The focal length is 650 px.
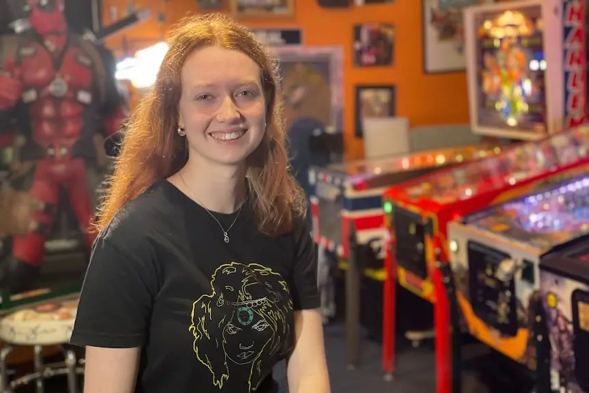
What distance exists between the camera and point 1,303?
2650 mm

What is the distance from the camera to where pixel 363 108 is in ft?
13.3

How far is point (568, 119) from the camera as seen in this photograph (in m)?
3.20

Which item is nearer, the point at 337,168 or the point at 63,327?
the point at 63,327

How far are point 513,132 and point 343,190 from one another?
3.43 feet

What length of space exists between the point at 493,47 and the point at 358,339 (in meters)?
1.75

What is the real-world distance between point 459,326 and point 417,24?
235 cm

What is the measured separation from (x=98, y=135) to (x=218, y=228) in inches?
73.5

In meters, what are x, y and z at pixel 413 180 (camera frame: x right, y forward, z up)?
(0.55, 3.02, 0.08)

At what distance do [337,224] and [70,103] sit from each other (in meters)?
1.46

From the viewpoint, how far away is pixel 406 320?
3.44 meters

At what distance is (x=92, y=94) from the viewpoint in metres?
2.96

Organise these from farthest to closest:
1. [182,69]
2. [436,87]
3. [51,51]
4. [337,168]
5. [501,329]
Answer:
[436,87] → [337,168] → [51,51] → [501,329] → [182,69]

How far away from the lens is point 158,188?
1.30 m

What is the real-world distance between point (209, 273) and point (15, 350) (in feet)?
7.72

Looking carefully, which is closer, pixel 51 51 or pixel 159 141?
pixel 159 141

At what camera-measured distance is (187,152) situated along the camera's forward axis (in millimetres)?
1410

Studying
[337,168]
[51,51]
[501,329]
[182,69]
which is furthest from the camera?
[337,168]

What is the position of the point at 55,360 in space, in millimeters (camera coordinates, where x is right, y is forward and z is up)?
(-1186, 3229, -814)

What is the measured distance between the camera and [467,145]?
13.2 ft

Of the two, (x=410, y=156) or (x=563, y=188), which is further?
(x=410, y=156)

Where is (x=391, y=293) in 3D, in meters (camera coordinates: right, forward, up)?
(0.44, 2.95, -0.44)

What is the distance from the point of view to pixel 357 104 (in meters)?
4.04
